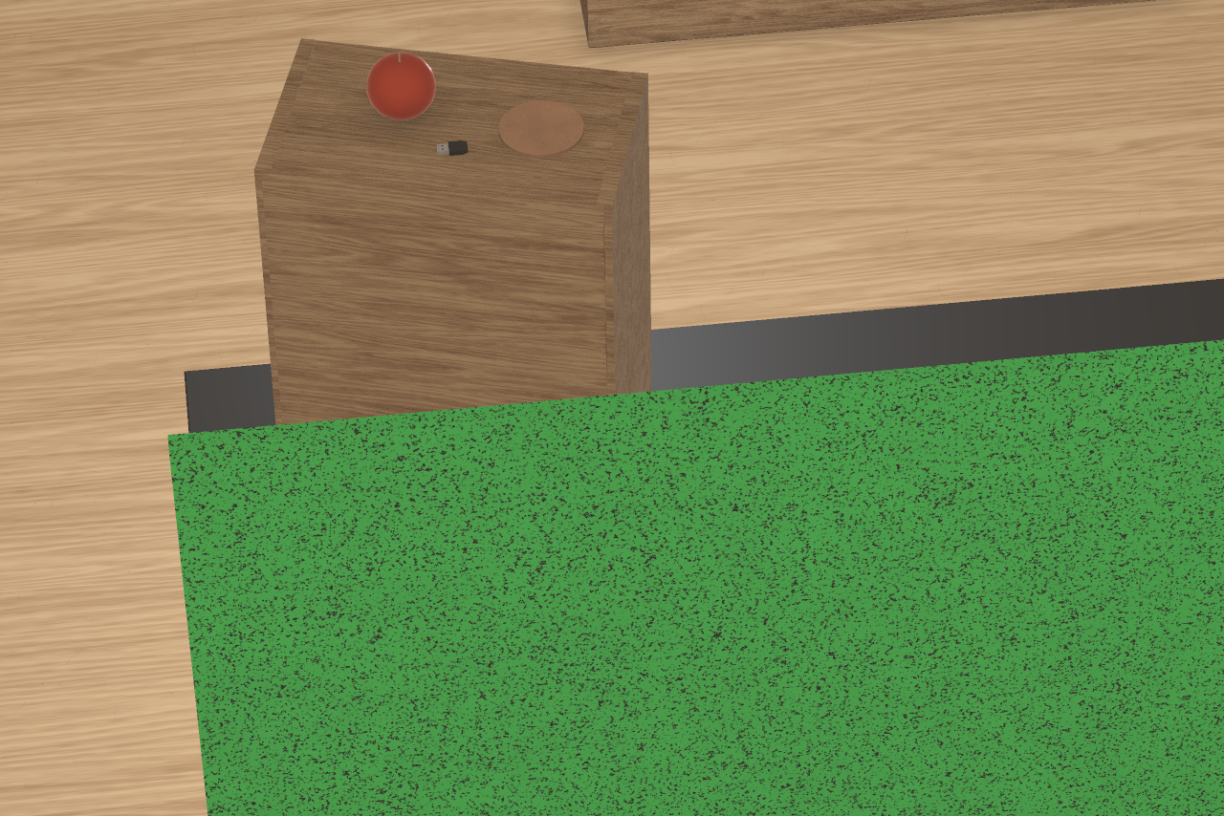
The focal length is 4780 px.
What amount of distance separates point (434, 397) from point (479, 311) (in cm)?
14.1

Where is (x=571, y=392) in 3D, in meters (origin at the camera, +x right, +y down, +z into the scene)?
(-0.043, -0.017, 5.026)

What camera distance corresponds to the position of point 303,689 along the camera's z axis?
4.945m

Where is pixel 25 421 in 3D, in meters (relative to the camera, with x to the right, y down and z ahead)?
(-0.795, 0.019, 6.474)

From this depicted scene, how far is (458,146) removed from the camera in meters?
4.908

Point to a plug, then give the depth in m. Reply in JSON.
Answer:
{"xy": [452, 148], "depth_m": 4.906}

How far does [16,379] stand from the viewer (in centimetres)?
653.6

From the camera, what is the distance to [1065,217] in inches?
265.87

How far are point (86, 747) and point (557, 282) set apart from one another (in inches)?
54.44

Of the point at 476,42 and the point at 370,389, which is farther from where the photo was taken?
the point at 476,42

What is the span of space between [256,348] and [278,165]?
1689mm

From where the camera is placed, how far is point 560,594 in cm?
489.4

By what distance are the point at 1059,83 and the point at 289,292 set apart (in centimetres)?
223.3

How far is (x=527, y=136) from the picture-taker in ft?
16.155

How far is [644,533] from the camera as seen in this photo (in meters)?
4.849

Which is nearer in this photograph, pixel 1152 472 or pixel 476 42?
pixel 1152 472

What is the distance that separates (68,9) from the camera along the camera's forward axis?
23.397 feet
